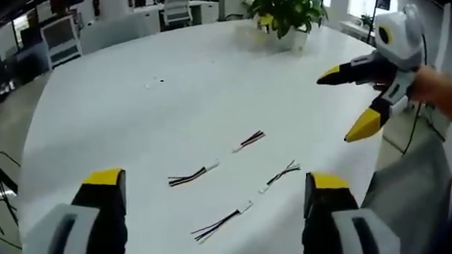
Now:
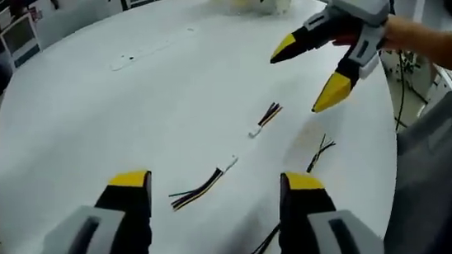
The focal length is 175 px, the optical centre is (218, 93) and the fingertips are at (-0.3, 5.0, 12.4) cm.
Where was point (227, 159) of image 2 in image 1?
[211, 161]
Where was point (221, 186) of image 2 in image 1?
[203, 180]
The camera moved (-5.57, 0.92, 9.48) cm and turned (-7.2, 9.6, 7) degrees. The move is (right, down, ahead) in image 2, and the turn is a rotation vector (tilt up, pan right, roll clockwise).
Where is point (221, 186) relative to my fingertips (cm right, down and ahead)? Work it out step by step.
Match in image 1: (203, 180)
Lens distortion: significant, but it mostly cancels in the depth
With the camera's turn undone = (203, 180) rotated by (7.2, -9.6, -7) degrees = (184, 159)
Parallax in x = 184 - 221 = -37 px
Pixels from centre = 184 - 218 = -34 px
Depth = (focal length * move right - pixels from centre * move ahead) / parallax = (175 * (-5.57) - (-34) * 9.48) / (-37) = (-974.75 - (-322.32)) / (-37) = -652.43 / (-37) = 17.6 cm
Right of the camera: about 0.3 cm
Down from the camera: about 10.5 cm
From the fingertips = (right, down, depth) - fingertips = (0.3, 10.5, 17.6) - (-0.3, 5.0, 12.4) = (0.6, 5.5, 5.2) cm
Would closing now pinch that exact spot? no
